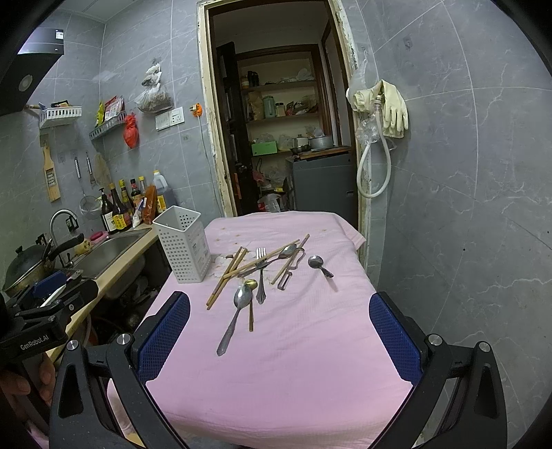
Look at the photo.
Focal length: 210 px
Using depth, how far is the holder seen at (182, 243) from the surface at (342, 97) in cm? Answer in JSON. -> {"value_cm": 177.7}
Could you check which is nearer to the camera, the holder seen at (182, 243) or the surface at (191, 383)? Answer in JSON. -> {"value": "surface at (191, 383)"}
The surface at (147, 215) further away than the surface at (315, 164)? Answer in JSON. -> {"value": false}
